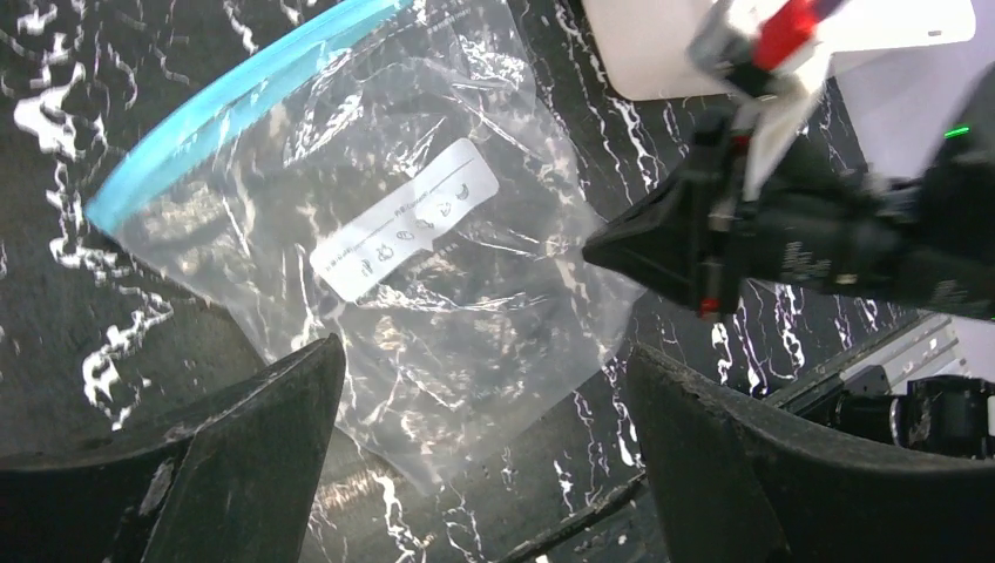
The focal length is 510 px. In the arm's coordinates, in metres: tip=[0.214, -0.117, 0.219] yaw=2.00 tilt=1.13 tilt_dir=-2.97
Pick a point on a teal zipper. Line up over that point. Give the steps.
Teal zipper: at (243, 94)
Where the gripper would land: (337, 369)
Error right in the image ~ -0.072 m
Error up in the image ~ 0.143 m
Image right, in the arm's axes = (cos(yaw), sin(yaw)) = (cos(2.00), sin(2.00)) = (-0.416, 0.909)
Image up, in the arm's axes = (-sin(yaw), cos(yaw)) = (-0.909, -0.416)
Move = error right * image right + error up * image up = -0.072 * (-0.416, 0.909) + 0.143 * (-0.909, -0.416) = (-0.100, -0.125) m
Target = tip + move = (0.214, -0.117) + (-0.100, -0.125) = (0.114, -0.242) m
Distance to move = sqrt((-0.100)**2 + (-0.125)**2) = 0.160 m
Already lined up (within 0.02 m)? 0.160 >= 0.02, so no
